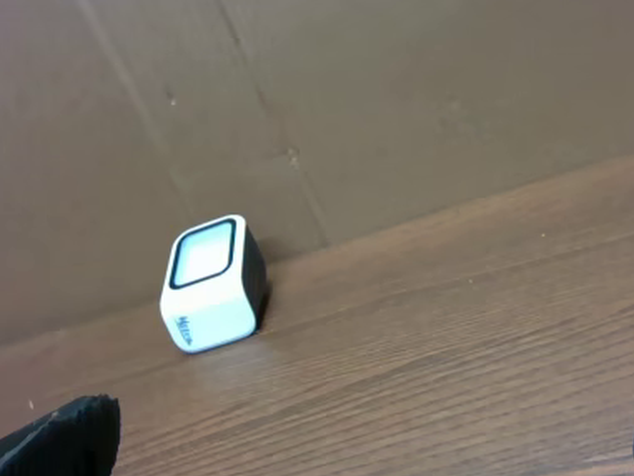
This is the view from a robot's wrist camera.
**Question:** Say the depth of the surface at x=222, y=238. Use meters. Answer in a sentence.
**Answer:** Relative to the camera, the surface at x=222, y=238 sits at a depth of 0.585 m.

**Question:** Say the depth of the surface at x=406, y=99. Use meters. Answer in a sentence.
**Answer:** Relative to the camera, the surface at x=406, y=99 sits at a depth of 0.585 m.

**Question:** Say the depth of the surface at x=310, y=25. Use meters. Answer in a sentence.
**Answer:** Relative to the camera, the surface at x=310, y=25 sits at a depth of 0.568 m.

